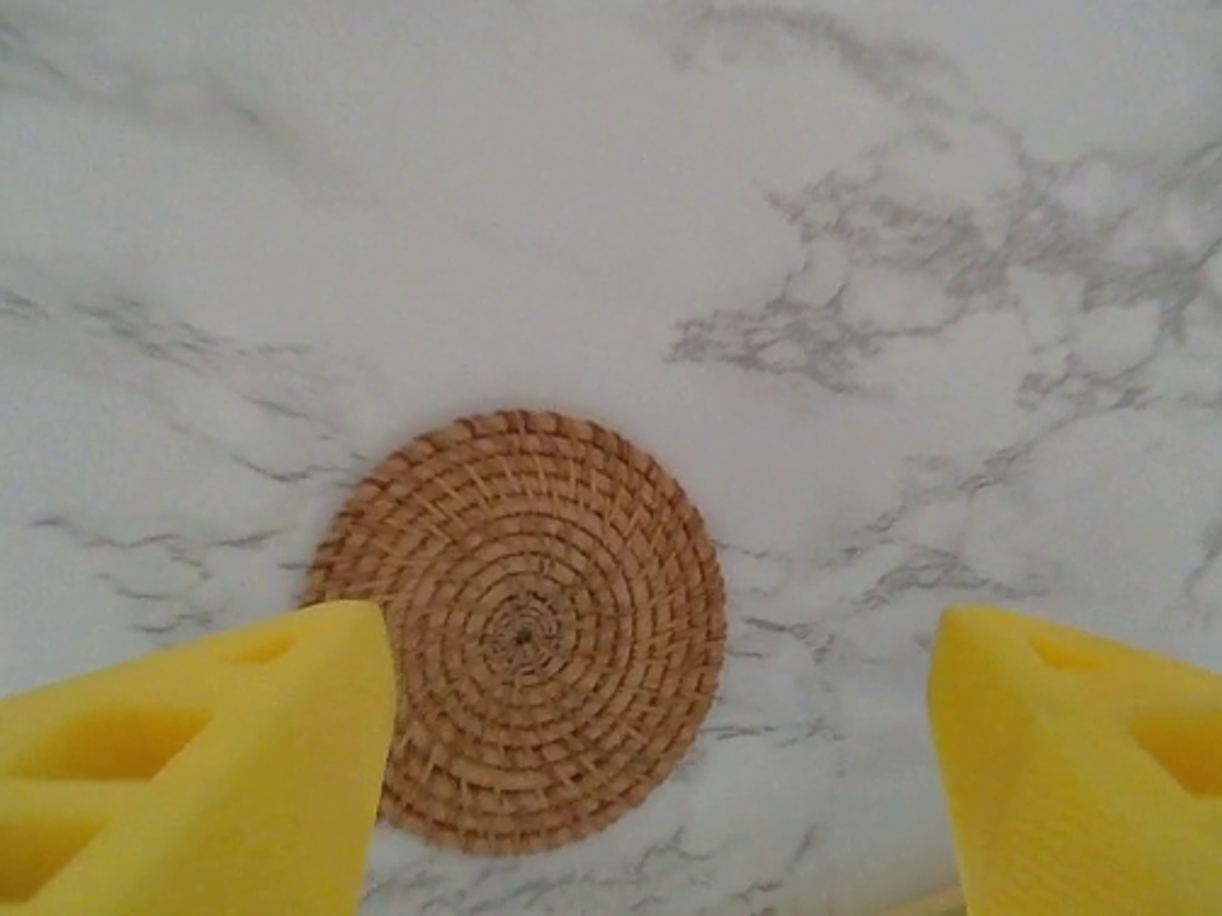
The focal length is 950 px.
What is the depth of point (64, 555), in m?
0.208
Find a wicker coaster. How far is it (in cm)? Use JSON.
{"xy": [540, 567], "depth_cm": 23.9}
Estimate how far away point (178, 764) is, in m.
0.064
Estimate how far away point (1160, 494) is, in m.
0.312
